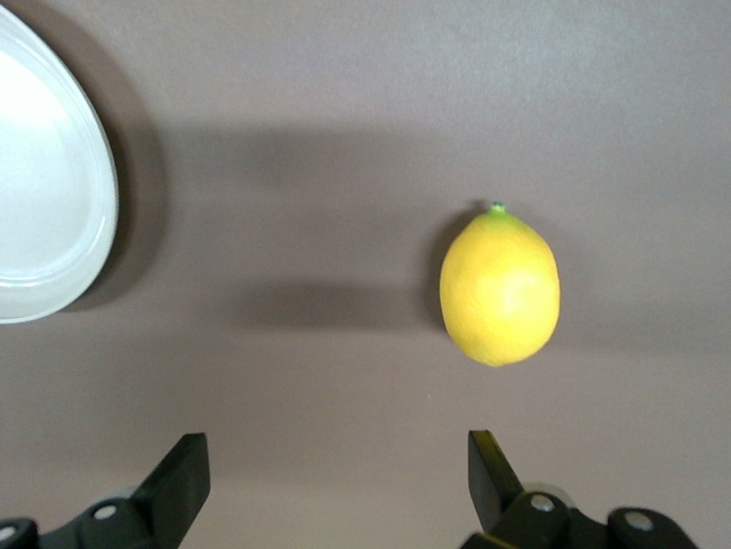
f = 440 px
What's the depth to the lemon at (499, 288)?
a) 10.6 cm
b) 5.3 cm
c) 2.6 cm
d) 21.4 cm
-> d) 21.4 cm
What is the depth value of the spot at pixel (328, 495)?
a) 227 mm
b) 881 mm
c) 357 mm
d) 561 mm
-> c) 357 mm
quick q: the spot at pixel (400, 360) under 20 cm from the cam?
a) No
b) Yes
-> a) No
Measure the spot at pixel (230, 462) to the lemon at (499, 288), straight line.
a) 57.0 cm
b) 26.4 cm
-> b) 26.4 cm
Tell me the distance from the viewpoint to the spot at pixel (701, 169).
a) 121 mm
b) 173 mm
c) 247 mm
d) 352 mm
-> c) 247 mm
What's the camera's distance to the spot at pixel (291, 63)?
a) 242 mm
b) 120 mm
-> a) 242 mm
